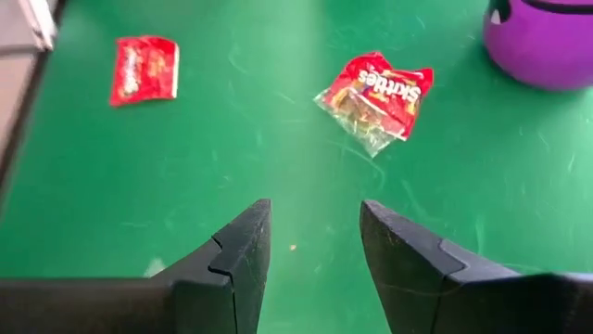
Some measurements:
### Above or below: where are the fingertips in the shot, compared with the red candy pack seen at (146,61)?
below

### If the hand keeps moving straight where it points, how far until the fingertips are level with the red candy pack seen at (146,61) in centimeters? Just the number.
24.9

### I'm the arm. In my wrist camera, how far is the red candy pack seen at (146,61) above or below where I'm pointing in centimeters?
4.6 up

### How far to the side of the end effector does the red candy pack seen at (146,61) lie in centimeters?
17.2 left

